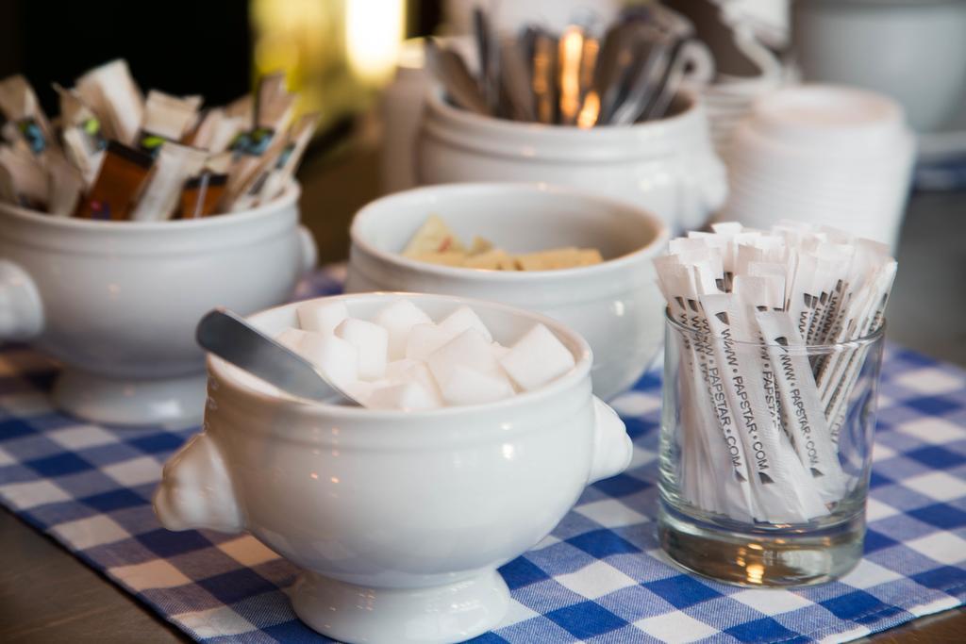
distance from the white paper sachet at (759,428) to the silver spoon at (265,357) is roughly 16 centimetres
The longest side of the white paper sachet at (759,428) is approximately 8 centimetres.
